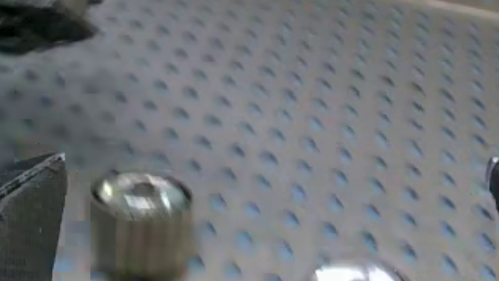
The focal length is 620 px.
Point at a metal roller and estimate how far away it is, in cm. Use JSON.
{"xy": [141, 210], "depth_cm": 20.1}
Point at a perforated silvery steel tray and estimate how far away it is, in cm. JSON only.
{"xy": [331, 75], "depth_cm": 29.9}
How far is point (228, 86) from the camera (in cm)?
28.7
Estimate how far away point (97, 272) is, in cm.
20.8
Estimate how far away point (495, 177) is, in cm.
10.1
